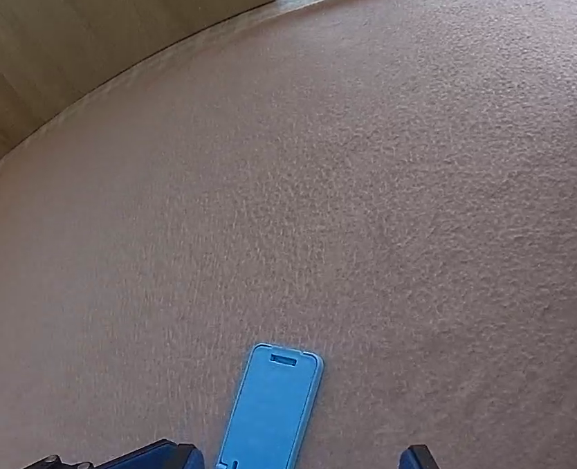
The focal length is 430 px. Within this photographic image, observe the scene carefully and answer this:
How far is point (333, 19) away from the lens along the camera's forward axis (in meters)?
0.320

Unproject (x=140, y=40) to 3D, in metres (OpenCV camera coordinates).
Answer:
(-0.170, -0.238, 0.448)

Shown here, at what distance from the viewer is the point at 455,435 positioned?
0.138 meters

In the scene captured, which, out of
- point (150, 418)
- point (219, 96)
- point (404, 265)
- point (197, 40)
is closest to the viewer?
point (404, 265)

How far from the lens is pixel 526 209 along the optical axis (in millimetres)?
172

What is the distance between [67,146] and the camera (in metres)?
0.452

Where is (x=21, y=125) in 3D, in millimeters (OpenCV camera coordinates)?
(-409, -197, 564)

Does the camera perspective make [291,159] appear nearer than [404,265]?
No

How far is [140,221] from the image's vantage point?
294 mm

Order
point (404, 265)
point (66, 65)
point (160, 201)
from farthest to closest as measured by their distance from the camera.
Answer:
point (66, 65)
point (160, 201)
point (404, 265)

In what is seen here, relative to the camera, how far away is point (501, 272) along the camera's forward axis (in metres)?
0.163

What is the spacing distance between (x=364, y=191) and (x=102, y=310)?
7.34 inches

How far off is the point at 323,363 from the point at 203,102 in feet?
0.808

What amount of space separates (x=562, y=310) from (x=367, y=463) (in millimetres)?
101

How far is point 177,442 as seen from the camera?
0.625 ft

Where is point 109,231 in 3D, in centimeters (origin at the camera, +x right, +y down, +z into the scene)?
(-13.6, -0.8, 30.9)

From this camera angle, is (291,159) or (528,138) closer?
(528,138)

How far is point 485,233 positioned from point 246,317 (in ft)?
0.396

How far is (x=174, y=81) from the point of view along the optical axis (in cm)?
38.7

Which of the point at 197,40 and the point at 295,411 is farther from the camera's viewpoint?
the point at 197,40

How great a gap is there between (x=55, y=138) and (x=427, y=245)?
19.51 inches

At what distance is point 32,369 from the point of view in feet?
0.928

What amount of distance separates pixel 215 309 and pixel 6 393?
0.232m
